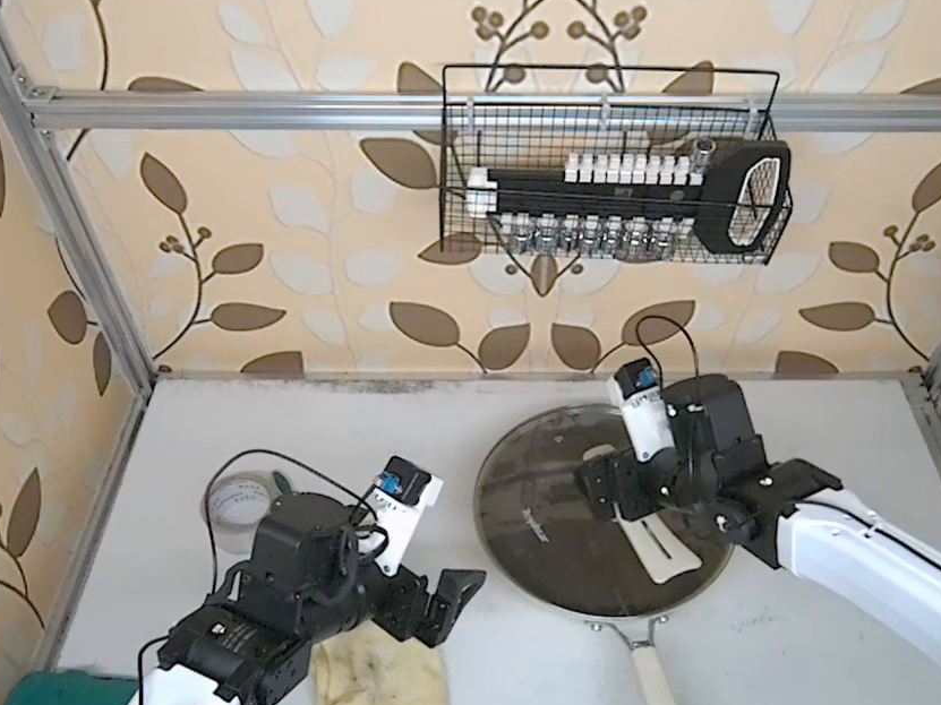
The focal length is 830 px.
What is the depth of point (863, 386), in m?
1.219
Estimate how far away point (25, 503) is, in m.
0.970
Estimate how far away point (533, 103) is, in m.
0.918
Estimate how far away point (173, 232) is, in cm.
108.2
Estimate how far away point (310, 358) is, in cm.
124.2
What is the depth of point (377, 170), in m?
1.011
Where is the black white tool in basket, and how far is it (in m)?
(600, 199), 0.847 m
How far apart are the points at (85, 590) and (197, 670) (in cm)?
57.7
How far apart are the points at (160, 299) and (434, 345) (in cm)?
38.8
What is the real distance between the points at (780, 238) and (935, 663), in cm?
49.8
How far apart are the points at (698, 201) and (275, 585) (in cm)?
57.7
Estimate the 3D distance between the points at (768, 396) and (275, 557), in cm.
87.7
